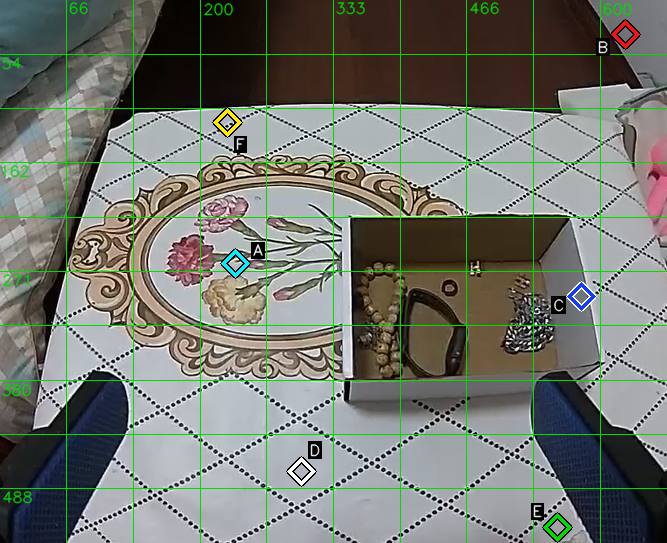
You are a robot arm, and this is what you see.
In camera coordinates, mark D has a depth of 33.9 centimetres.
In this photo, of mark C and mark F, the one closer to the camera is mark C.
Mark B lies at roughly 103.4 centimetres from the camera.
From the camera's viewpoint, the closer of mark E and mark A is mark E.
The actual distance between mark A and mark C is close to 27.9 centimetres.
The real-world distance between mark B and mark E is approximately 124.6 centimetres.
